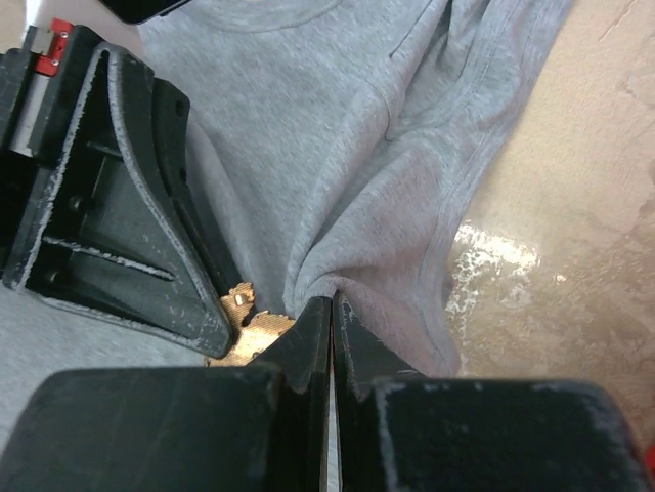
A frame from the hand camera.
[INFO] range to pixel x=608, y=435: 30 millimetres
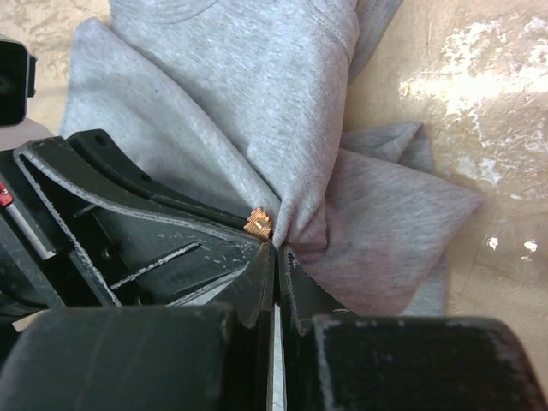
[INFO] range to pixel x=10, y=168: 147 millimetres
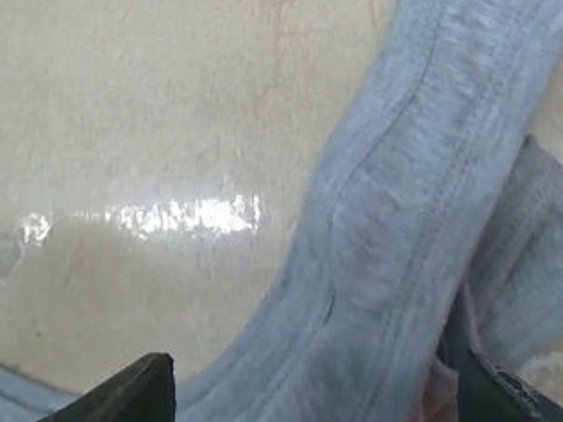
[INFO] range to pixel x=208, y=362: 208 millimetres
